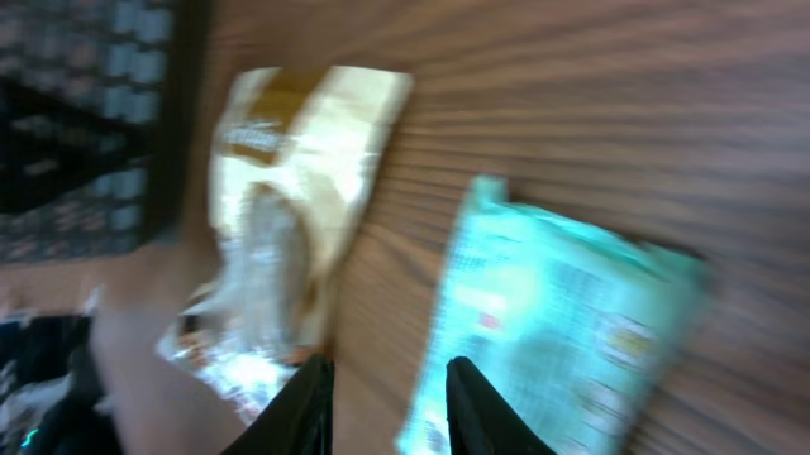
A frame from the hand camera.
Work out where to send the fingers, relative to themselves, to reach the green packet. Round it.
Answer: Right 5cm; up 0cm; forward 2cm.
